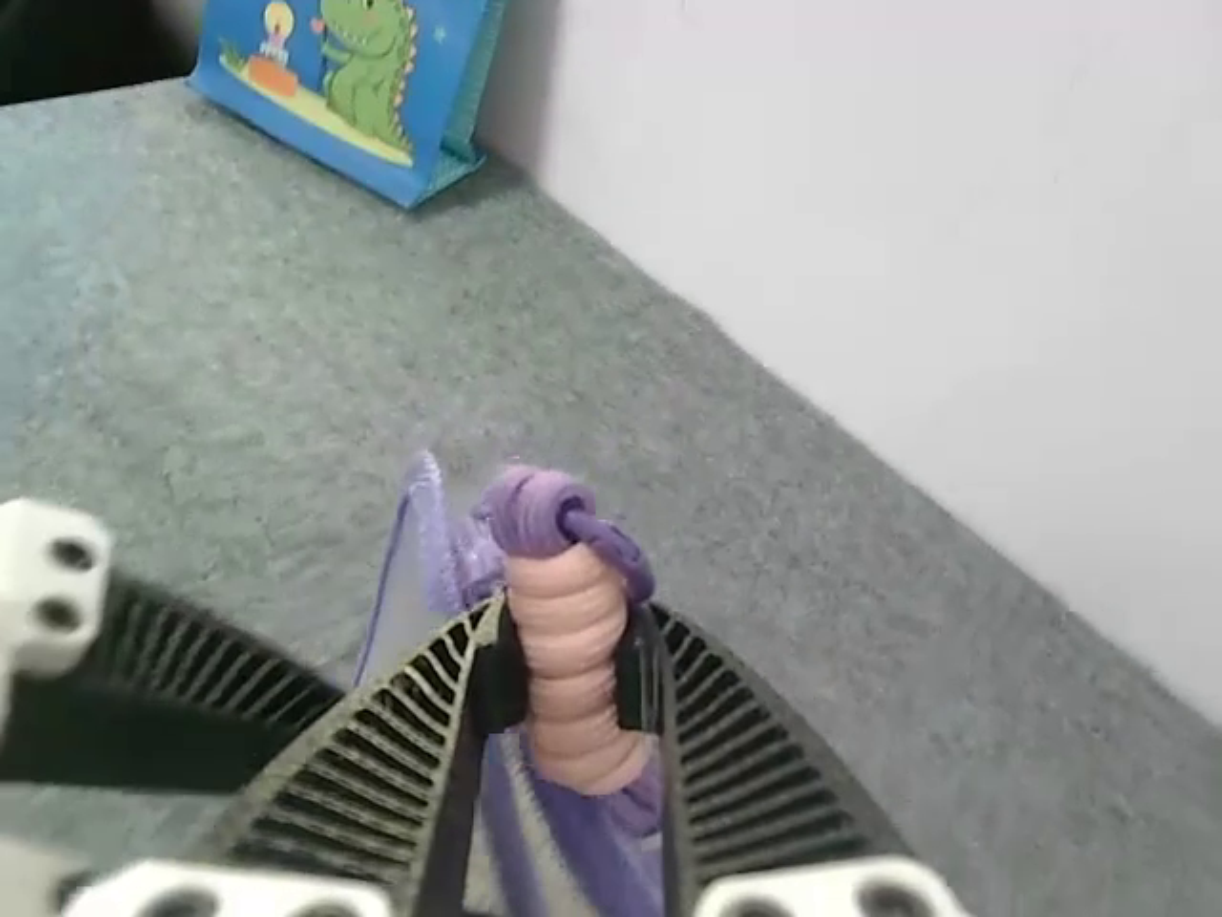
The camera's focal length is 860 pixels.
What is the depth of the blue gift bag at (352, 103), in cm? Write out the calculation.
True size ≈ 17.3 cm
Endpoints: (220, 103), (478, 103)
Size in pixels = 478 - 220 = 258 px
Distance = focal length · true size / size in pixels = 860 · 17.3 / 258 = 57.7 cm
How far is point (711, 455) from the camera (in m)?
0.48
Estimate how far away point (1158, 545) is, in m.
0.43
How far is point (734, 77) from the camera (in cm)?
48.6
